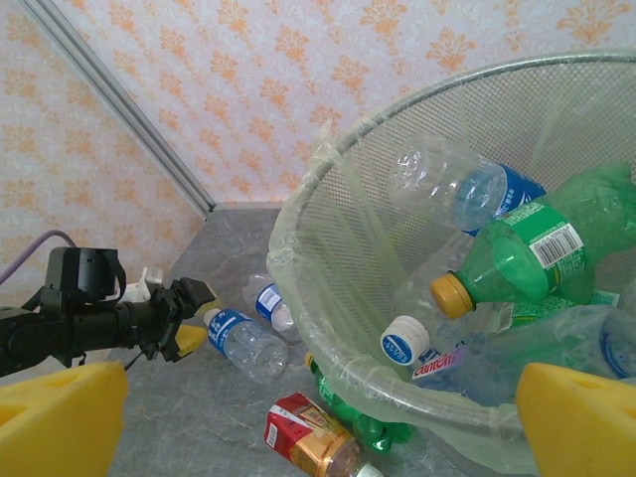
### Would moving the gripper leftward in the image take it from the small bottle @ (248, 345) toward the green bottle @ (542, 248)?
no

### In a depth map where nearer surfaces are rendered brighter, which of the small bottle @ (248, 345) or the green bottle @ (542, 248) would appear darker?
the small bottle

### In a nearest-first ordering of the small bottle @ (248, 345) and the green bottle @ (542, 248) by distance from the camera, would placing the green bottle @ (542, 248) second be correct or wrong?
wrong

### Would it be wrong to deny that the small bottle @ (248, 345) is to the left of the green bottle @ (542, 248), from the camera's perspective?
yes

